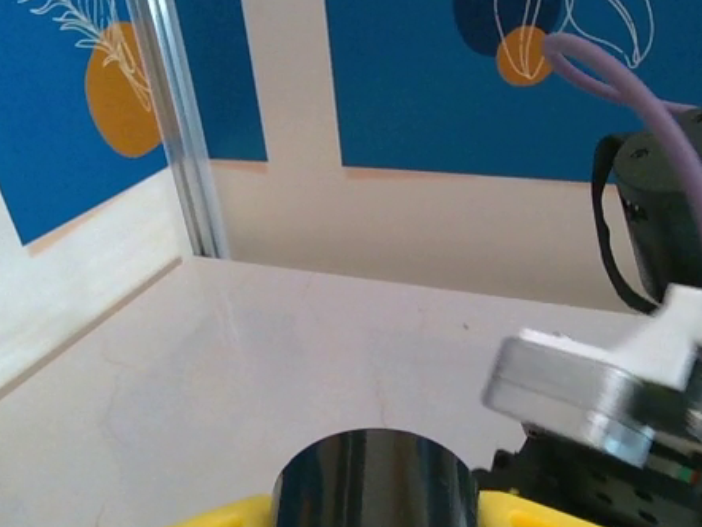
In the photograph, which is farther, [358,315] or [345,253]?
[345,253]

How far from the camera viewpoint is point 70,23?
71.9 cm

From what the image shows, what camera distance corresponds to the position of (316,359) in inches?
26.00

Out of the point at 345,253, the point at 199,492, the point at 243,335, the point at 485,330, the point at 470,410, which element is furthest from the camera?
the point at 345,253

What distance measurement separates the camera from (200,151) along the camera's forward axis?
2.916ft

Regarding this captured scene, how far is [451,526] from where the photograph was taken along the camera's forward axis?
68 millimetres

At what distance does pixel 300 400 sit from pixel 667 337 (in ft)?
1.538

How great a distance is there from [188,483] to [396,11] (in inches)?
20.82

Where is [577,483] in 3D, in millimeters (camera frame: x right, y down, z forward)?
(83, 81, 222)

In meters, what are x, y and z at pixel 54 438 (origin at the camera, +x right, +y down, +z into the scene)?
(-0.282, 0.167, 0.590)

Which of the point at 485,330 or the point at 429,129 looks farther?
the point at 429,129

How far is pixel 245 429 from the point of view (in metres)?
0.576

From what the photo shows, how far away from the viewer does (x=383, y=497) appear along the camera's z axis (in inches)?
2.68

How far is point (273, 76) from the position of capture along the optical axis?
79.8cm

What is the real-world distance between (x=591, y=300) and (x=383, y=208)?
0.283m

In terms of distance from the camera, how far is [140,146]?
2.733ft

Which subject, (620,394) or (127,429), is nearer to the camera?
(620,394)

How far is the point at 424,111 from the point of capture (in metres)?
0.734

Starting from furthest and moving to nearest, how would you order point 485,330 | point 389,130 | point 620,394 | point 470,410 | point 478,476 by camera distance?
1. point 389,130
2. point 485,330
3. point 470,410
4. point 478,476
5. point 620,394

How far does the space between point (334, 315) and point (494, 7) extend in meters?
0.375

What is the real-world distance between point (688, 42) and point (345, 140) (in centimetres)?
39.0

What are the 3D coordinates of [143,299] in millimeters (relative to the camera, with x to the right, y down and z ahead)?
(-269, 47, 816)

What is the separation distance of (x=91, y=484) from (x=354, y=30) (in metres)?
0.547
